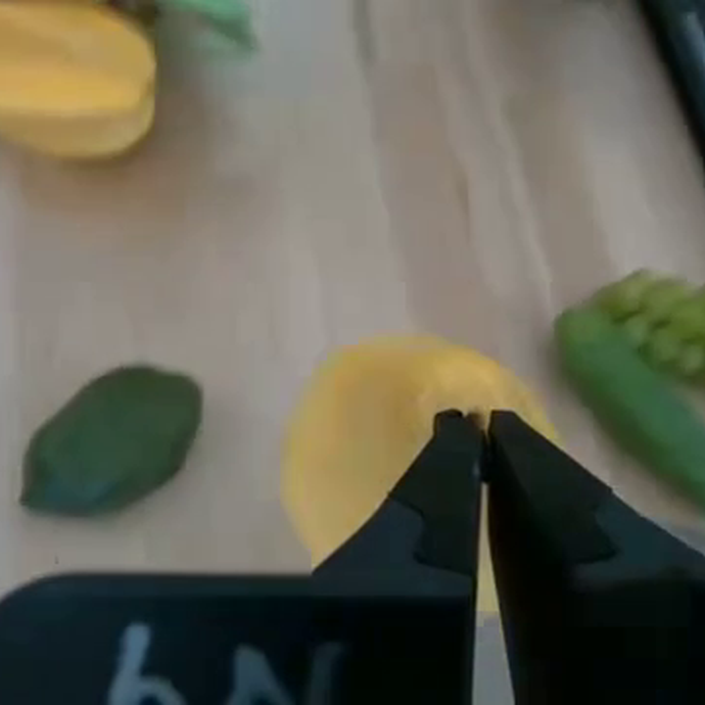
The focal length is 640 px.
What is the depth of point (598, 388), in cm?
32.6
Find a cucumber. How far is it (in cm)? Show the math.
Location: (633, 400)
Edge pixels: (638, 461), (692, 410)
Size in the image = √((692 - 638)² + (461 - 410)²) = 74 px
Real size ≈ 3.9 cm
Depth = focal length × real size / size in the image = 640 × 3.9 / 74 = 33.7 cm
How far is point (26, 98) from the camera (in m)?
0.271
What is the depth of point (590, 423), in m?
0.347
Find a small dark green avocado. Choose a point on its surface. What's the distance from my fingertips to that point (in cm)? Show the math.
Where the fingertips would meet: at (463, 460), depth ≈ 10.9 cm
Small dark green avocado: at (106, 451), depth ≈ 23.6 cm
Forward = object depth - fingertip depth = 23.6 - 10.9 = 12.7 cm
Right of the fingertips ≈ -12.0 cm
Down from the fingertips ≈ 1.8 cm
Total distance = √(forward² + right² + down²) = √(12.7² + (-12.0)² + 1.8²) = 17.6 cm
